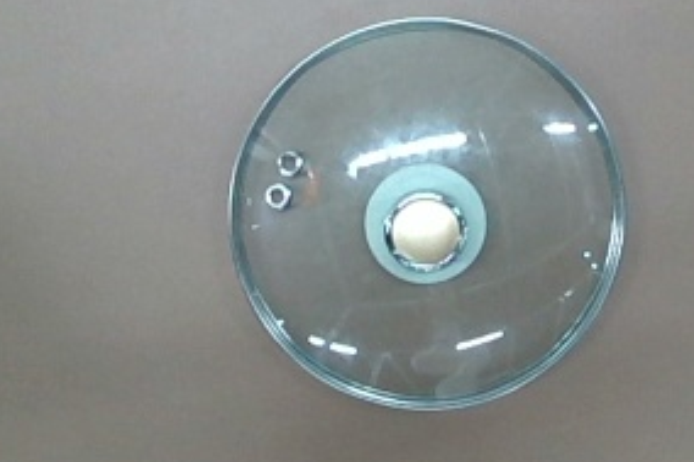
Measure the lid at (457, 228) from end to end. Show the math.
Real size ≈ 23.8 cm
Edges: (252, 126), (602, 301)
Size in the image = √((602 − 252)² + (301 − 126)²) = 391 px
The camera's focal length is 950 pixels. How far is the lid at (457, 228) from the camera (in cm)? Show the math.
Distance = focal length × real size ÷ size in the image = 950 × 23.8 ÷ 391 = 57.8 cm
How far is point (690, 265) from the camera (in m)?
0.581
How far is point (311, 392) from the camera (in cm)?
58.5
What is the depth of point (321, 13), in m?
0.568
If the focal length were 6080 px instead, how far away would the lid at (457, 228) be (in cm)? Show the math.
Distance = focal length × real size ÷ size in the image = 6080 × 23.8 ÷ 391 = 370.1 cm
